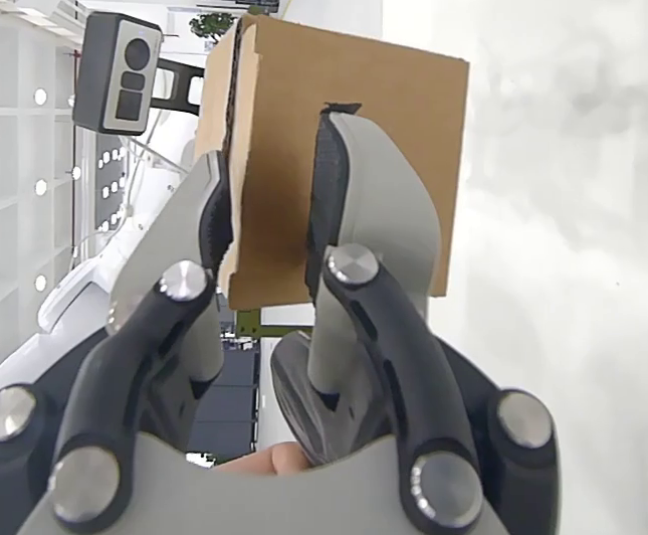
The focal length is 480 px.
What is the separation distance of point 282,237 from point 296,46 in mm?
58

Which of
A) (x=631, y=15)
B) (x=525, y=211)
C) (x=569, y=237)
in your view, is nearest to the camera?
(x=631, y=15)

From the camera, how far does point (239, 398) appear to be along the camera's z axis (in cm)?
410.6

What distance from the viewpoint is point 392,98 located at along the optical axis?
0.490ft

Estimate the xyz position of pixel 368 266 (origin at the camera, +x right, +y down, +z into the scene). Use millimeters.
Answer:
(7, 0, 93)

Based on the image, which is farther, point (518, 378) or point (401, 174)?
point (518, 378)

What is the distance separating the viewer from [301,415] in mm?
708

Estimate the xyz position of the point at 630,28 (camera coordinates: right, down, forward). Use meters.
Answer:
(0.161, -0.122, 0.236)

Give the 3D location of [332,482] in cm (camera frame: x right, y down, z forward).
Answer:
(0.0, 2.7, 6.7)

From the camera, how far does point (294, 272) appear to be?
151mm

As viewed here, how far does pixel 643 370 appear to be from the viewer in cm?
26.6

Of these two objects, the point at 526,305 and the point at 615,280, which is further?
the point at 526,305

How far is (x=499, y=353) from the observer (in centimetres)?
40.3

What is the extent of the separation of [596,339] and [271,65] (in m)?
0.259

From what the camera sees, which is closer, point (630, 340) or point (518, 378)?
point (630, 340)

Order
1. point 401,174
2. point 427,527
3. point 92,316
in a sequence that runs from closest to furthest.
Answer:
point 427,527
point 401,174
point 92,316

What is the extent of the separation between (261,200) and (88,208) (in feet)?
22.353

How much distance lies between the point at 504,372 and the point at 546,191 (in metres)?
0.148

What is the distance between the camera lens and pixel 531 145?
331 mm

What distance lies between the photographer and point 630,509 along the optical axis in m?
0.285

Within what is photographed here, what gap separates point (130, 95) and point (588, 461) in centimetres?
34.2

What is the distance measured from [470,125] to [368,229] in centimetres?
34.6

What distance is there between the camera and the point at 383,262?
0.335ft
